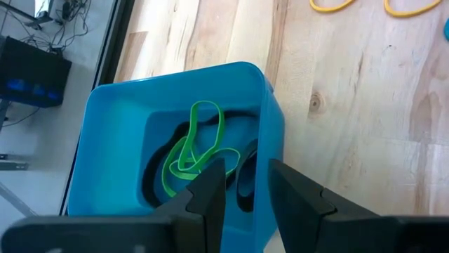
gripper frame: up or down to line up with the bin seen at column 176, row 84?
Move up.

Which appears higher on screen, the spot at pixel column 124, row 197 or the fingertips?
The fingertips are higher in the picture.

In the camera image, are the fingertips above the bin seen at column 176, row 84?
No.

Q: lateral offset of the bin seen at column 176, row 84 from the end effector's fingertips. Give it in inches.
About 2.0 in to the left.

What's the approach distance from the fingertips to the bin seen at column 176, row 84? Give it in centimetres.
About 8.7 cm.

